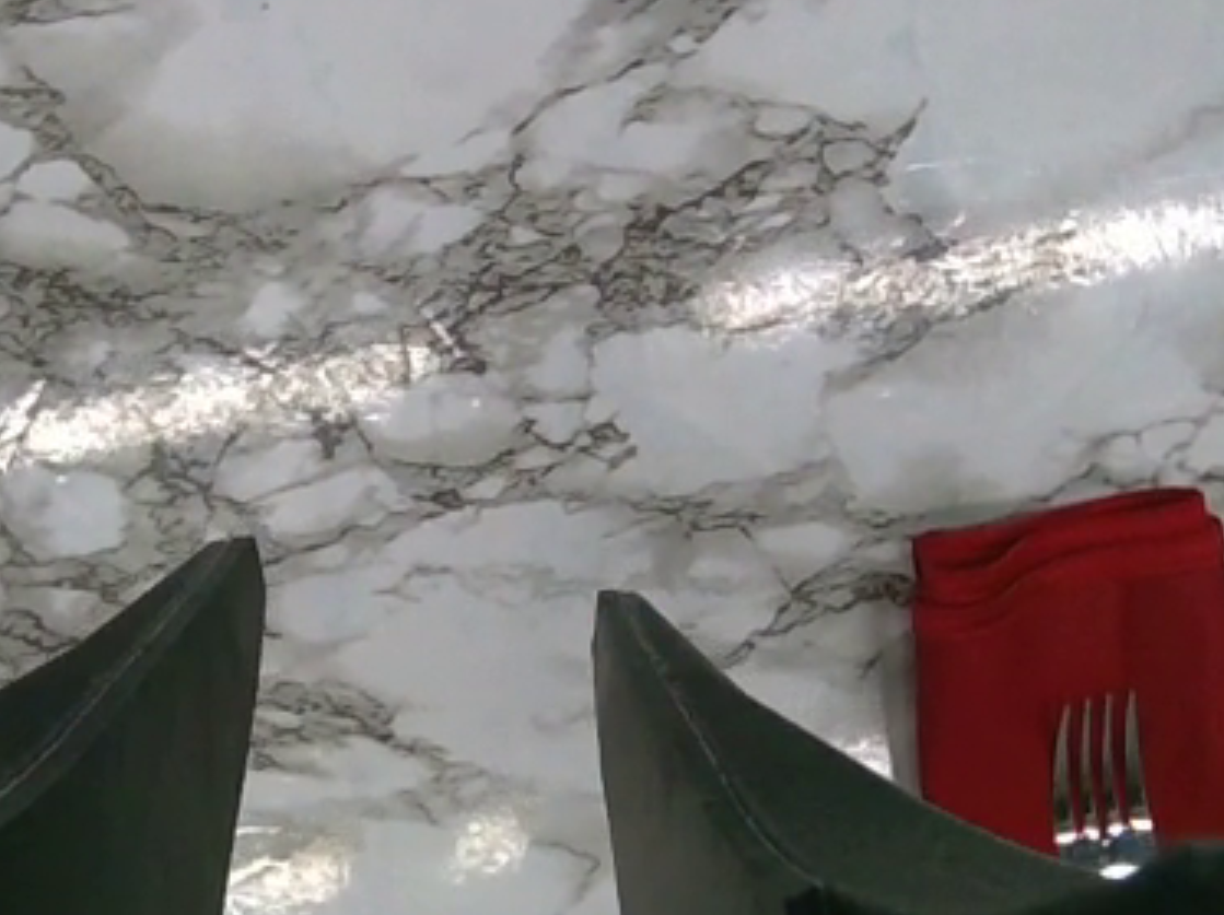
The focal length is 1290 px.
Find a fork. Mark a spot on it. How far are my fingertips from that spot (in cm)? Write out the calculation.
Where the fingertips would meet: pixel (409, 623), depth ≈ 14.9 cm
Fork: pixel (1100, 798), depth ≈ 30.8 cm
Forward = object depth − fingertip depth = 30.8 − 14.9 = 15.9 cm
Right of the fingertips ≈ 16.0 cm
Down from the fingertips ≈ 6.3 cm
Distance = √(forward² + right² + down²) = √(15.9² + 16.0² + 6.3²) = 23.4 cm
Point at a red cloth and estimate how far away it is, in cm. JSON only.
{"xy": [1058, 608], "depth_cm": 30.2}
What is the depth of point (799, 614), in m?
0.319
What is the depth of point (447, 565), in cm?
31.8
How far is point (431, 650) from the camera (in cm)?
31.9
